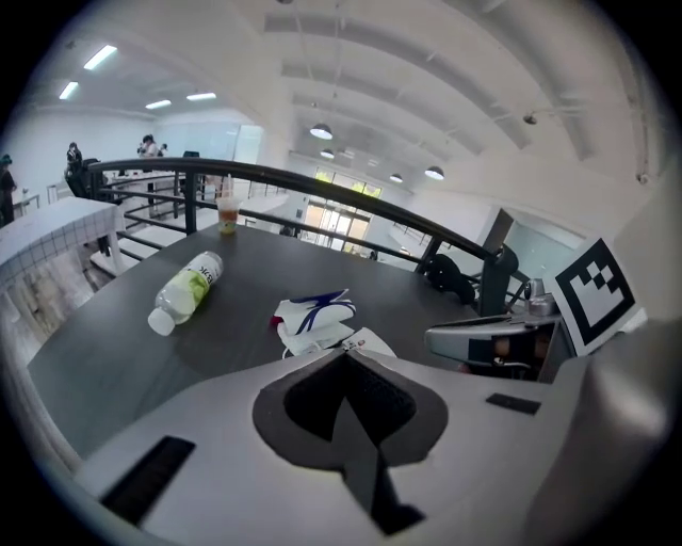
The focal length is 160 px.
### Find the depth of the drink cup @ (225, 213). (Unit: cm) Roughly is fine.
49 centimetres

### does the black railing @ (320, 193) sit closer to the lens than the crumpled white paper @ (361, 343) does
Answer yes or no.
No

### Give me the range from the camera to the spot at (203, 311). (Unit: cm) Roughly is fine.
24 centimetres

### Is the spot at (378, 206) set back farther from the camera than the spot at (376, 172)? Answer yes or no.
No

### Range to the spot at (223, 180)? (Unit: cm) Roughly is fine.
268 centimetres

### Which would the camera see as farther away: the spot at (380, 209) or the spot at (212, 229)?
The spot at (380, 209)

